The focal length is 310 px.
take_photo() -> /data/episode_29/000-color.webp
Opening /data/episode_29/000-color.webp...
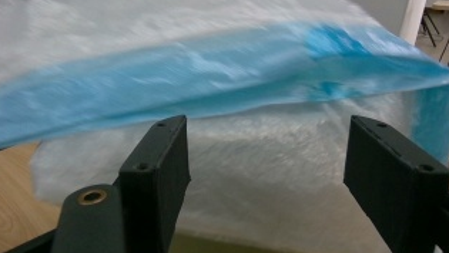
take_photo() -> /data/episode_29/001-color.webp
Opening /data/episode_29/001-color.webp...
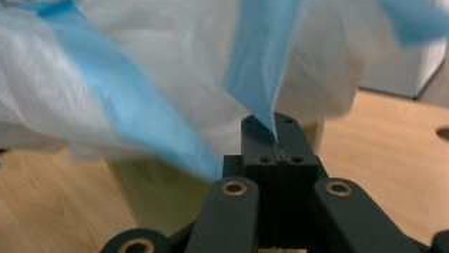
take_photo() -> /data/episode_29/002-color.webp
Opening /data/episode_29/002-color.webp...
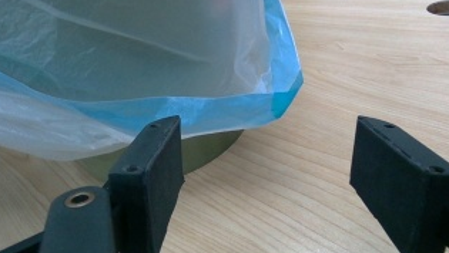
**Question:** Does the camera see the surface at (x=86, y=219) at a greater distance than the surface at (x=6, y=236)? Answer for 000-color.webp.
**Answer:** no

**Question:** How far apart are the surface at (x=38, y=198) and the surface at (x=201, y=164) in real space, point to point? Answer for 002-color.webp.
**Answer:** approx. 0.135 m

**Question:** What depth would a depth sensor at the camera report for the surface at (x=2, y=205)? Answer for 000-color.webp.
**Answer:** approx. 0.382 m

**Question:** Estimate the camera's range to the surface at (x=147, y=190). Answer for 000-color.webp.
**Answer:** approx. 0.073 m

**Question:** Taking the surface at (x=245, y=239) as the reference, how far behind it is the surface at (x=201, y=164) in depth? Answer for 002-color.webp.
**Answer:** approx. 0.055 m

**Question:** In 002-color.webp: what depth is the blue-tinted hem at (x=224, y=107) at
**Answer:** approx. 0.175 m

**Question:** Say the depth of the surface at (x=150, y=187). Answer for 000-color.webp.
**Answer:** approx. 0.073 m

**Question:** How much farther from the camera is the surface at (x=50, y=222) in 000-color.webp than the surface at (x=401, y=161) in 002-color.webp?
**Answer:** 0.277 m

